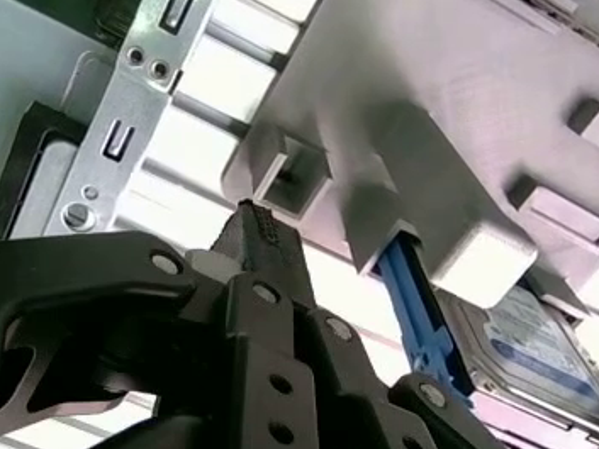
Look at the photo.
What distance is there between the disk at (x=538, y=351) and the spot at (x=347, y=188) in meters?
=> 0.129
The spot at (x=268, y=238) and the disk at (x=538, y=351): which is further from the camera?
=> disk at (x=538, y=351)
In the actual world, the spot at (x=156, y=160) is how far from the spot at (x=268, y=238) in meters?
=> 0.225
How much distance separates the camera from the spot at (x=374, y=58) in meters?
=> 0.346
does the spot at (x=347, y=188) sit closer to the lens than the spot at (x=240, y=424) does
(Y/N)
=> N.
